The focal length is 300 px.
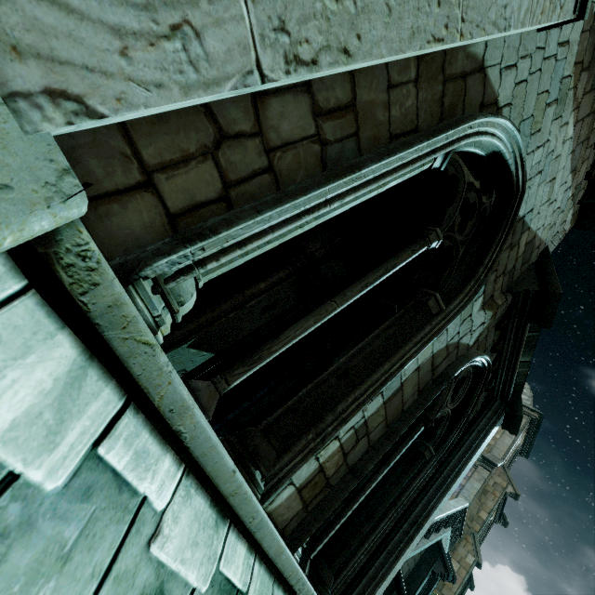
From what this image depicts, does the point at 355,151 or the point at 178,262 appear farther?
the point at 355,151

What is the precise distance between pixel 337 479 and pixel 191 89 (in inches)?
145

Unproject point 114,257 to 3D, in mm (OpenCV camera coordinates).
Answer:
(-810, -179, 1319)

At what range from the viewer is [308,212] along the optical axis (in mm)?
1793

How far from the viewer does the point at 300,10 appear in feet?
3.88

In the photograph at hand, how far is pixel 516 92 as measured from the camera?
10.0 ft

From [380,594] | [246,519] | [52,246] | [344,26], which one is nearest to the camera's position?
[52,246]

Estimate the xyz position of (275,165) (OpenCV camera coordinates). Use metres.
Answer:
(-0.12, -0.73, 1.66)

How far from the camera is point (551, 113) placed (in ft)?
12.4

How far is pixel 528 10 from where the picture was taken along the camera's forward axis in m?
2.17

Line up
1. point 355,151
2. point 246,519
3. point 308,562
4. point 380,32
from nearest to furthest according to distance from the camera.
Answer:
1. point 380,32
2. point 355,151
3. point 246,519
4. point 308,562

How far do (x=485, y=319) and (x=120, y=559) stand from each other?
496 cm

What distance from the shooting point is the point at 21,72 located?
2.60 feet

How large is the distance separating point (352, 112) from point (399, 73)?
50 centimetres

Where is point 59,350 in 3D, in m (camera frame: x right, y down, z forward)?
(-0.90, 0.20, 1.12)

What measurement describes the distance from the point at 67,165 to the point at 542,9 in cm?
344

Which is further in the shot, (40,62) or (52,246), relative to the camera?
(52,246)

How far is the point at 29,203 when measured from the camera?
2.74 feet

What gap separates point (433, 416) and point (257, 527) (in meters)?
3.62

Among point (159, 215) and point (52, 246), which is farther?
point (159, 215)

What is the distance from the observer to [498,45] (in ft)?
8.52

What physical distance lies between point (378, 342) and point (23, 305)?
2.80 m

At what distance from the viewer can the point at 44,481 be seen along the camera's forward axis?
3.39ft
